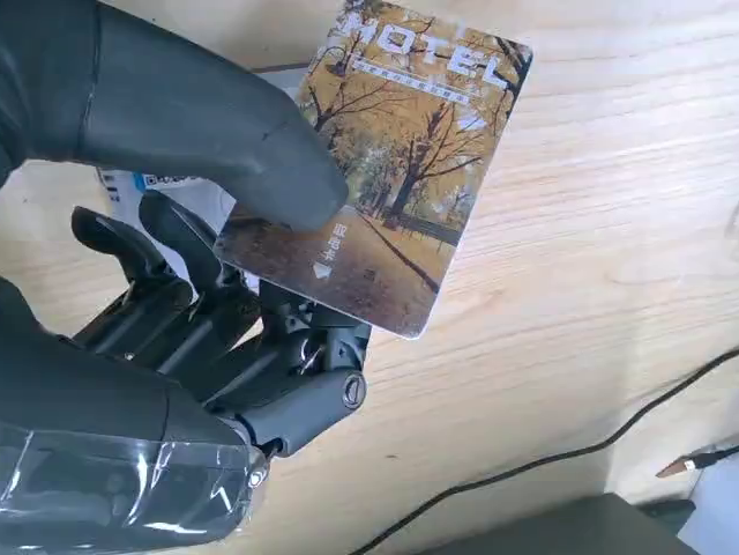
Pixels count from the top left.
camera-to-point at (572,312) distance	32.7 centimeters.
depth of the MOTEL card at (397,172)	12.9 centimeters.
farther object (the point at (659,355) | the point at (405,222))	The point at (659,355).
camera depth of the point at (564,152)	26.2 centimeters.
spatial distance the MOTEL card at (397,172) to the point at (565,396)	29.9 centimeters.
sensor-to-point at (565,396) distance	37.2 centimeters.
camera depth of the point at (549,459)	40.3 centimeters.
